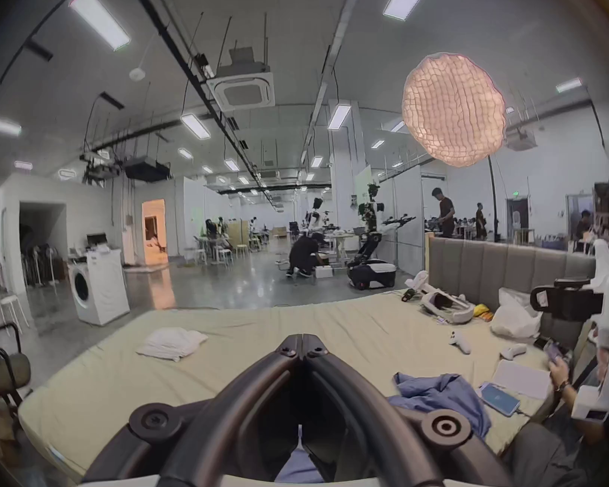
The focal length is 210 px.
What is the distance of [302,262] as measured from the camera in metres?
4.035

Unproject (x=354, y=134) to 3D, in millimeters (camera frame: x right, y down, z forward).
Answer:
(1631, -3611, 6292)

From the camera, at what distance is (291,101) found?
5931mm

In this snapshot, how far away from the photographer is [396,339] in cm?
75.0

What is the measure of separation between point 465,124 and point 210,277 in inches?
189.84

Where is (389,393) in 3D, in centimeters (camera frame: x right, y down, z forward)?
(23.9, 42.0, 46.4)

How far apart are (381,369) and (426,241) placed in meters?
1.073

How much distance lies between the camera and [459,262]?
40.51 inches

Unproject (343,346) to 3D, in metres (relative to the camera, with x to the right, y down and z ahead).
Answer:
(0.152, 0.400, 0.748)

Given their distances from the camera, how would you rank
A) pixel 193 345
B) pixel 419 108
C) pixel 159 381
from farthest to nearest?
1. pixel 419 108
2. pixel 193 345
3. pixel 159 381

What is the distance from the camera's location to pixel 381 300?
1.200 m

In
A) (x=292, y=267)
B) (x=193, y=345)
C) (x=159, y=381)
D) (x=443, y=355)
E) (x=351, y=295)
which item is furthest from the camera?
(x=292, y=267)

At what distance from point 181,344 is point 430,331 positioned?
1.053 m

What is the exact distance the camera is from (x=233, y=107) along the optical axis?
3.192 metres

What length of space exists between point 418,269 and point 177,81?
23.111 ft

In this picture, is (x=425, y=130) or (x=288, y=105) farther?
(x=288, y=105)

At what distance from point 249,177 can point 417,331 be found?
26.208 feet

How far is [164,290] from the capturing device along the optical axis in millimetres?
3308

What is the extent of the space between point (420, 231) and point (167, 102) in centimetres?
734.4

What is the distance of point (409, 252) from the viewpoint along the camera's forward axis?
128.38 inches

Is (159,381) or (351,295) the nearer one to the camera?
(159,381)

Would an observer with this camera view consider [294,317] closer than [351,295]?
Yes

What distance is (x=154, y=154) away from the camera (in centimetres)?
576.5
